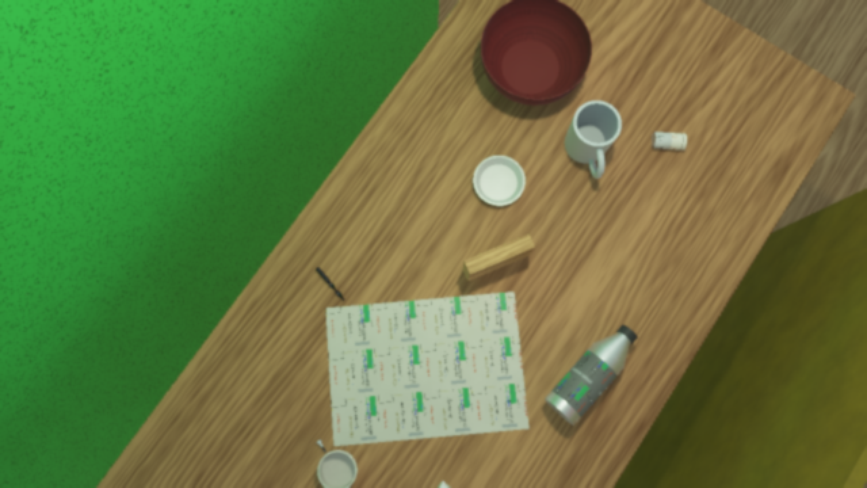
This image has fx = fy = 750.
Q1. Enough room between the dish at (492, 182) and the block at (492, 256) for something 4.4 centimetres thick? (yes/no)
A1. Yes

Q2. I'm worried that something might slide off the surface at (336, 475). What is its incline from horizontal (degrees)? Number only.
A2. 0

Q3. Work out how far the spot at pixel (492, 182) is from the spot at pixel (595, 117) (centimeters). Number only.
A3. 19.3

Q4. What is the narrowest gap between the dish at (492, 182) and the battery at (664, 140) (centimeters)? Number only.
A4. 21.6

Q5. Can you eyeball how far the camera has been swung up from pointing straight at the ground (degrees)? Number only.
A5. 11

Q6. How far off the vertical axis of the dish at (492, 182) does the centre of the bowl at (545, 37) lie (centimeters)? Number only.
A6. 20.7

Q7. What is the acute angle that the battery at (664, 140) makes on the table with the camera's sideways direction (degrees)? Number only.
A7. 3

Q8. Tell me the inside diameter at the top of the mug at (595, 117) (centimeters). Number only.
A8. 6.4

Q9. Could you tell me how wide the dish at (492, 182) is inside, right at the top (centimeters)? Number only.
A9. 7.7

